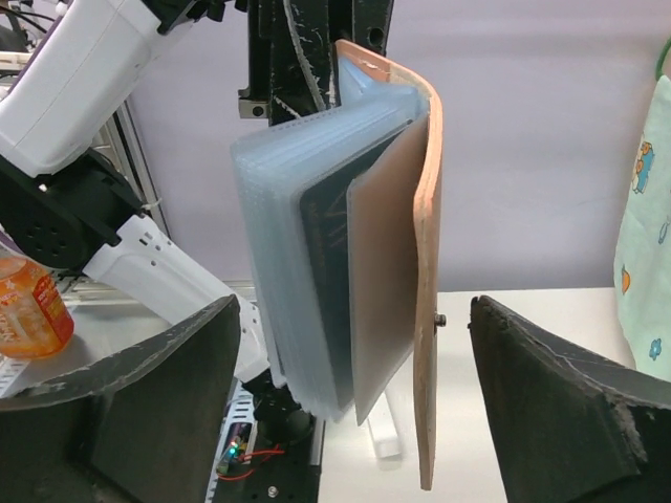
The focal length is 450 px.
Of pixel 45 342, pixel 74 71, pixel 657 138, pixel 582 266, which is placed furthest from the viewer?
pixel 582 266

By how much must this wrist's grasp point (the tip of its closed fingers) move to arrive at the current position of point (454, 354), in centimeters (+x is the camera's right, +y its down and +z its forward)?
(16.8, 13.4, 50.4)

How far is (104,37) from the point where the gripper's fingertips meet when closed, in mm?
278

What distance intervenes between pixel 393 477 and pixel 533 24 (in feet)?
1.927

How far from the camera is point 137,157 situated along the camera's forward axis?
708 millimetres

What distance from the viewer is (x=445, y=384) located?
2.006 ft

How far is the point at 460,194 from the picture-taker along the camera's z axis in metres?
0.715

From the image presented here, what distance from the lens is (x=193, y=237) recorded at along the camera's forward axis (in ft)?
2.653

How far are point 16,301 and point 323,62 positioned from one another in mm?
643

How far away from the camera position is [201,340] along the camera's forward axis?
11.3 cm

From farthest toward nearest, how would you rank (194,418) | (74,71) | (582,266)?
1. (582,266)
2. (74,71)
3. (194,418)

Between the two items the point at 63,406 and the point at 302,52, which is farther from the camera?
the point at 302,52

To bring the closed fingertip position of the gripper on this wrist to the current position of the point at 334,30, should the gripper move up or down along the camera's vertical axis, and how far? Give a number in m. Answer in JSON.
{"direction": "up", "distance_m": 0.118}

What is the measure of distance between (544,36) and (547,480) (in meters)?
0.637

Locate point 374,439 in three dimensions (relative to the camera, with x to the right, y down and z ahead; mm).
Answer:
(47, 221, 529)

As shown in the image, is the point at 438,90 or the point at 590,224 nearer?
the point at 438,90

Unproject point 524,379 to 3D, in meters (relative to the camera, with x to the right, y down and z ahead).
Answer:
(0.042, 0.028, 0.098)

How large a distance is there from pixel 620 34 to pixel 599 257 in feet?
1.170

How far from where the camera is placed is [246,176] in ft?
0.350

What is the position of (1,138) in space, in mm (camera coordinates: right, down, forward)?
(-252, -85, 353)

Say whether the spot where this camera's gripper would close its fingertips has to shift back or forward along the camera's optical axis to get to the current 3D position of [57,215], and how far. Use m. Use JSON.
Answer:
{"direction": "forward", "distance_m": 0.225}

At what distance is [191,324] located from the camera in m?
0.116

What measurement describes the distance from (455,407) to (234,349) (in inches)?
19.85

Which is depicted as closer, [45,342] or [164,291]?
[164,291]

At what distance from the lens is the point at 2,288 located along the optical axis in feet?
2.096

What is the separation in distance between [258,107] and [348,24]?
0.067 meters

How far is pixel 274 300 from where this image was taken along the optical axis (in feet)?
0.413
